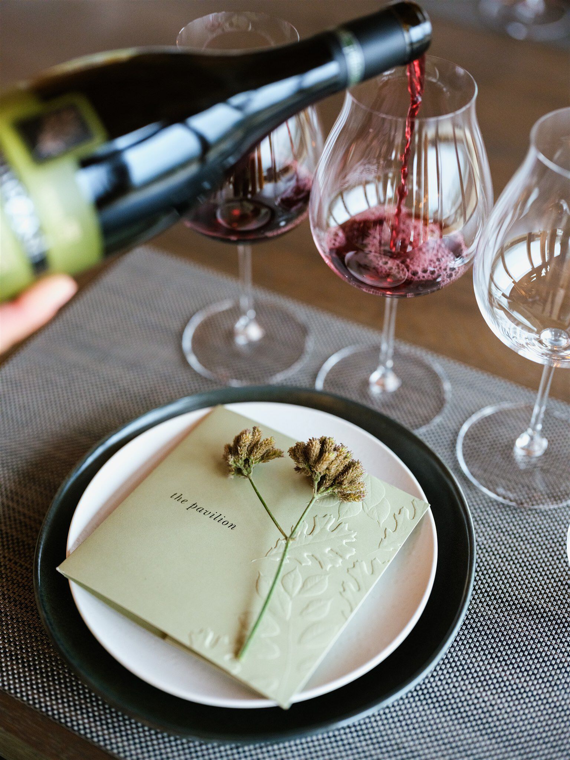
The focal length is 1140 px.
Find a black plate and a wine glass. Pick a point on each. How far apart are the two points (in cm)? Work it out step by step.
Black plate: pixel (271, 717), depth ≈ 62.0 cm
Wine glass: pixel (400, 220), depth ≈ 75.3 cm
Offset across the image ≈ 30.0 cm
Depth offset = 75.3 - 62.0 = 13.3 cm
Distance = √(offset across the image² + depth offset²) = √(30.0² + 13.3²) = 32.8 cm
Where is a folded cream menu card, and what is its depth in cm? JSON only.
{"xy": [237, 552], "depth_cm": 66.8}
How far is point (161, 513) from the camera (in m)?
0.691
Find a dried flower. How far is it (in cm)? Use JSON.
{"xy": [310, 464], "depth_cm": 70.1}
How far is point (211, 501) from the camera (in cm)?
70.0
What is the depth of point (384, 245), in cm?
75.8
